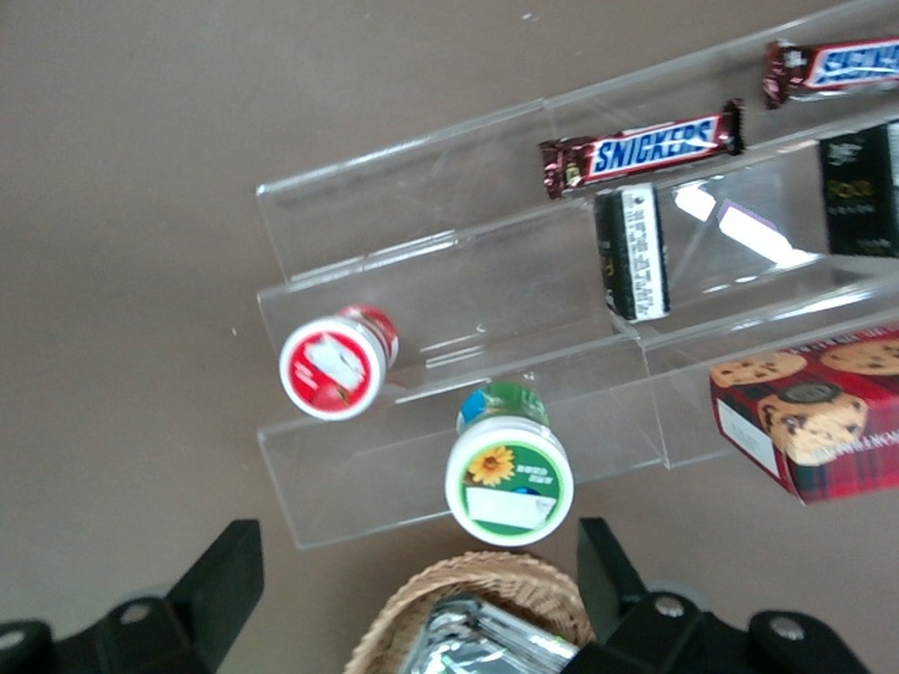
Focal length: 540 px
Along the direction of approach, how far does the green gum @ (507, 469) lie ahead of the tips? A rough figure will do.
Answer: about 0.07 metres
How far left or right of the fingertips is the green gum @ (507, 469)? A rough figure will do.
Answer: right: 0.03 metres
